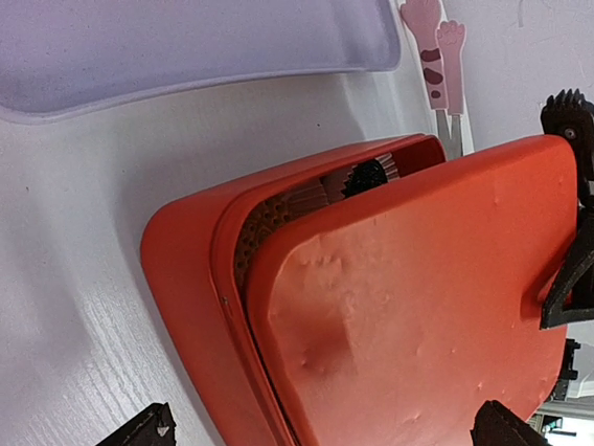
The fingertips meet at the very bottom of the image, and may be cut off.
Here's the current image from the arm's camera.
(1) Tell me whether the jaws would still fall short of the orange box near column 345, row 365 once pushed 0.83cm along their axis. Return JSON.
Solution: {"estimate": true}
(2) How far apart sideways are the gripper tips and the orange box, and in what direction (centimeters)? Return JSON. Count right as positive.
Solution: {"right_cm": 0.7}
